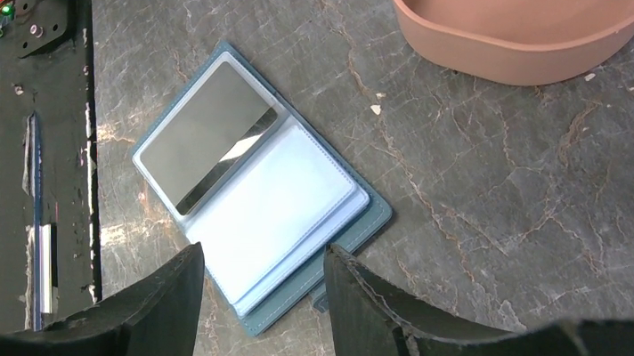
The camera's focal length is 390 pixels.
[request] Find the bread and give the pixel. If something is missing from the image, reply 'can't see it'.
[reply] can't see it
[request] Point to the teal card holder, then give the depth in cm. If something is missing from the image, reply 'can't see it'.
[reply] <265, 184>, 21.6 centimetres
